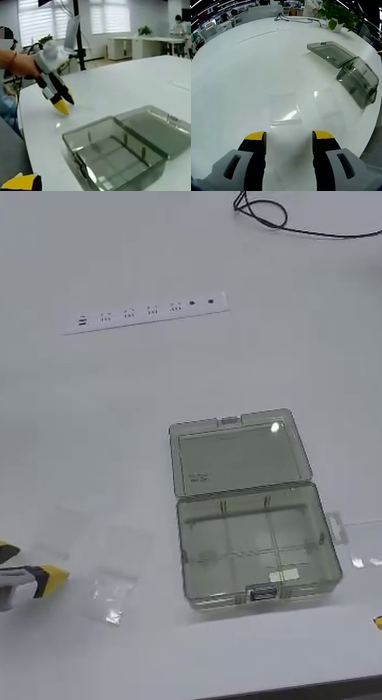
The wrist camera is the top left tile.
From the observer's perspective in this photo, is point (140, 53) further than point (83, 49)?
Yes

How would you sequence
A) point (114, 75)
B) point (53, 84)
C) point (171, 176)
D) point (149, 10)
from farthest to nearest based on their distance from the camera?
point (149, 10) > point (114, 75) > point (53, 84) > point (171, 176)

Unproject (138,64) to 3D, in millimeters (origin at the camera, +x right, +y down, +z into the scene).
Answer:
(270, -202, 976)

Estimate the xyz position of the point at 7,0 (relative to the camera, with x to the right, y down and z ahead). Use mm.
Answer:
(-2896, -2994, 3793)

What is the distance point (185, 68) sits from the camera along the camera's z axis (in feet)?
2.65

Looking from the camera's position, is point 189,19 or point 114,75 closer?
point 114,75

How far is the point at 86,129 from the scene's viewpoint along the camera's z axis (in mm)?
312

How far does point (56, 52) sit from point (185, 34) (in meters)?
4.23

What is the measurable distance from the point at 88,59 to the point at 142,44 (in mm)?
2042

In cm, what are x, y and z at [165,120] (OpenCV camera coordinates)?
(15.6, 5.6, 32.8)

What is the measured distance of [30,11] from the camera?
4.19 metres

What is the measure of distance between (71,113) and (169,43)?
4.13m

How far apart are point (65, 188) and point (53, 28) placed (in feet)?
16.63

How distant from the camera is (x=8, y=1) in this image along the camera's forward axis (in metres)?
3.83

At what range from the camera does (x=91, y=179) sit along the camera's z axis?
0.645 ft

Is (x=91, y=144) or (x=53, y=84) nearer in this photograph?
(x=91, y=144)

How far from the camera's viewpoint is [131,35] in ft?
18.25

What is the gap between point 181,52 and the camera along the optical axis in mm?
3798

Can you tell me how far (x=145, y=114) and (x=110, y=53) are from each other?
483.3 cm

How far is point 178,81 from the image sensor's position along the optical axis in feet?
2.04

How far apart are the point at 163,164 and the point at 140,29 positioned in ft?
15.20

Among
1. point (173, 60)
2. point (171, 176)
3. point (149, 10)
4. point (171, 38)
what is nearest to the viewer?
point (171, 176)

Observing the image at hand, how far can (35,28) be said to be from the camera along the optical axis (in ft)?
14.38
